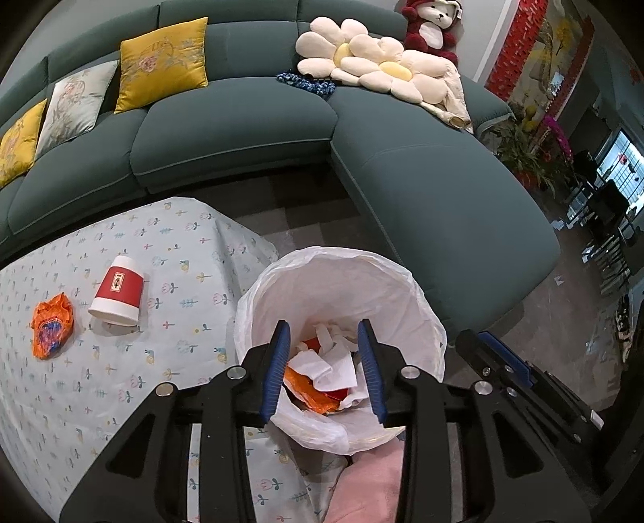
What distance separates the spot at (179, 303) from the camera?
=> approximately 279 millimetres
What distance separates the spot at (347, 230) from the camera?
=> approximately 984 millimetres
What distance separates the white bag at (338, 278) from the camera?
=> approximately 370 millimetres
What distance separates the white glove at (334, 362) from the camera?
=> approximately 392 millimetres
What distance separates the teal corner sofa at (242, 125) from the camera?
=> approximately 652 millimetres
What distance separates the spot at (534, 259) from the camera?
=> approximately 545 millimetres
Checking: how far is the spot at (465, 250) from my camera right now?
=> approximately 503 millimetres
